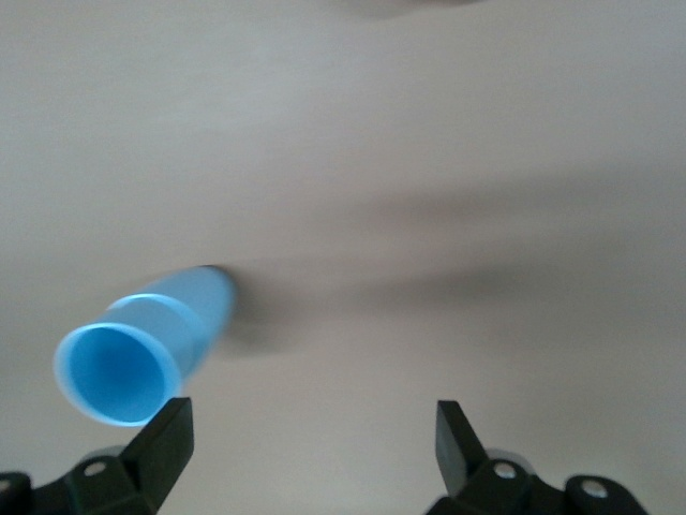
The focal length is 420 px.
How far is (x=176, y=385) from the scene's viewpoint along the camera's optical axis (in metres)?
0.270

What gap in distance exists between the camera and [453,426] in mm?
128

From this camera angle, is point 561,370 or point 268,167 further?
point 561,370

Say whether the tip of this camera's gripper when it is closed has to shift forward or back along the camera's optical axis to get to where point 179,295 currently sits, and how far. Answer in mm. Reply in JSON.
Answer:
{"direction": "forward", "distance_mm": 165}

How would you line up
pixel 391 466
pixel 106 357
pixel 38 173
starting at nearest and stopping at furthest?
pixel 106 357, pixel 38 173, pixel 391 466

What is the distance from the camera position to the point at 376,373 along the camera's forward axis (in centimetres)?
43.5

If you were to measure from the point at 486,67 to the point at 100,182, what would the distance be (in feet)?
1.189

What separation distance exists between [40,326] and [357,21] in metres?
0.442

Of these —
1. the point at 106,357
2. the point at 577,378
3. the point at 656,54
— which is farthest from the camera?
the point at 577,378

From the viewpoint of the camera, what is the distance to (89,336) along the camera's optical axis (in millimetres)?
288

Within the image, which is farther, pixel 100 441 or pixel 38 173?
pixel 100 441

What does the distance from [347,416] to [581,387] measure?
24.7cm

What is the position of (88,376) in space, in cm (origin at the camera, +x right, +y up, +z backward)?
(-17.9, -8.1, -28.7)

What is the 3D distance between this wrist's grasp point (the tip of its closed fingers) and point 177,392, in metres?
0.150

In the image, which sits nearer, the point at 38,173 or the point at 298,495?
the point at 38,173

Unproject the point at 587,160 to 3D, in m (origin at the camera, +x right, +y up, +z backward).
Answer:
(0.212, 0.086, -0.359)

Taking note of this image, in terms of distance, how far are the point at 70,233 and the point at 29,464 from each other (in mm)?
310

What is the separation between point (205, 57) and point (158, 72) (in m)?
0.044

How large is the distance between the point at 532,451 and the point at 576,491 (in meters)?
0.420

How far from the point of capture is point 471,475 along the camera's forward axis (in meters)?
0.111

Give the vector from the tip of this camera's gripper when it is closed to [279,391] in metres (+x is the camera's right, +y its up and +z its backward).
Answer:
(-0.061, -0.083, -0.284)

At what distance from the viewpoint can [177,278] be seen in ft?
1.195

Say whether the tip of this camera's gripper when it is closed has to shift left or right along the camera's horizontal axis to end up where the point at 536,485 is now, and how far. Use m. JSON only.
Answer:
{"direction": "right", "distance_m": 0.058}

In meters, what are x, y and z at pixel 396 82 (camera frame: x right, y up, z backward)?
(0.043, 0.149, -0.349)

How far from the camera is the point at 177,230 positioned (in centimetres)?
39.9

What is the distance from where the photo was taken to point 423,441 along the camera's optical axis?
18.02 inches

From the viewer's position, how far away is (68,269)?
0.418 meters
